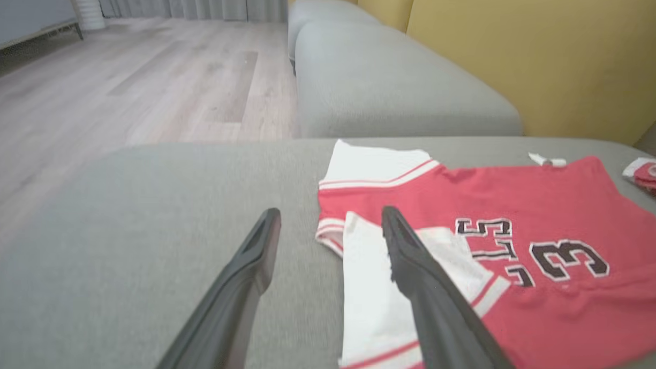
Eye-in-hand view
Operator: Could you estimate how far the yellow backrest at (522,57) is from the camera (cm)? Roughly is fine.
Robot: 73 cm
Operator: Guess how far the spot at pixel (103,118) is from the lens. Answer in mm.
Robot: 1153 mm
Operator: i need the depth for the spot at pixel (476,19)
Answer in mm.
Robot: 926 mm
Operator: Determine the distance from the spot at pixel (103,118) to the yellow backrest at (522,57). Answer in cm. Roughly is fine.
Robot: 162 cm
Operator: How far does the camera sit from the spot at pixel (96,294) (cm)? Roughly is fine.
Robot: 21 cm
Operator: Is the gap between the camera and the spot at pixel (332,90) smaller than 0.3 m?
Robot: no
